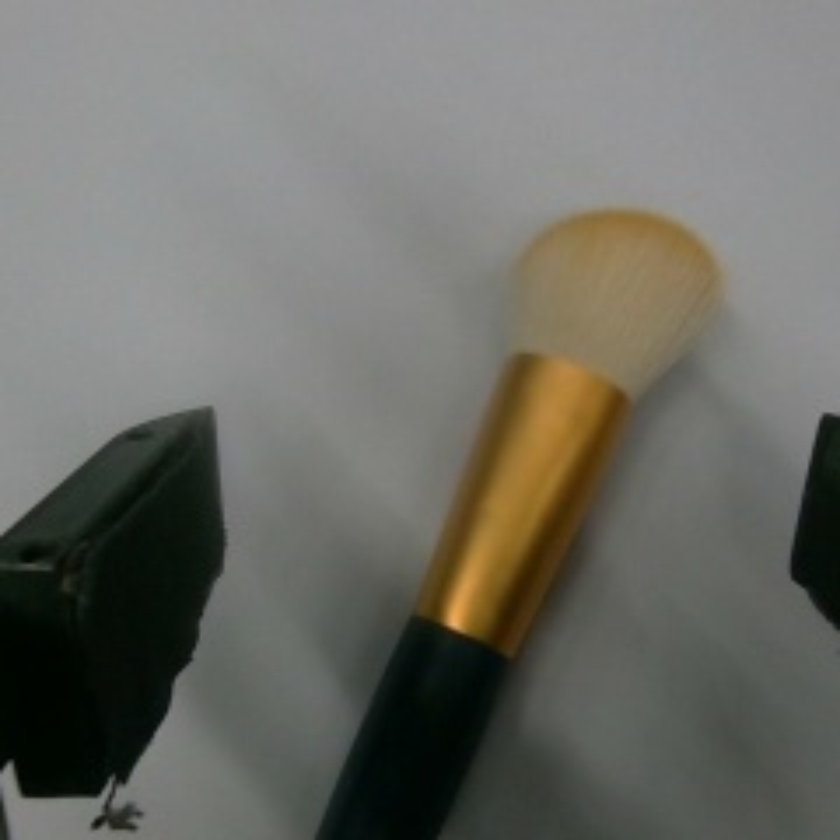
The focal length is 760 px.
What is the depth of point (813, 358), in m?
0.143
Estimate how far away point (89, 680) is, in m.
0.065
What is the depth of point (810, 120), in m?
0.161
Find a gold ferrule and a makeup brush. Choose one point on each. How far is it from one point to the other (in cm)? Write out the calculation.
Gold ferrule: pixel (554, 414), depth ≈ 12.1 cm
Makeup brush: pixel (617, 288), depth ≈ 12.3 cm
Offset in the image plane ≈ 2.3 cm
Depth offset = 12.3 - 12.1 = 0.2 cm
Straight-line distance = sqrt(offset in the image plane^2 + depth offset^2) = sqrt(2.3^2 + 0.2^2) = 2.3 cm
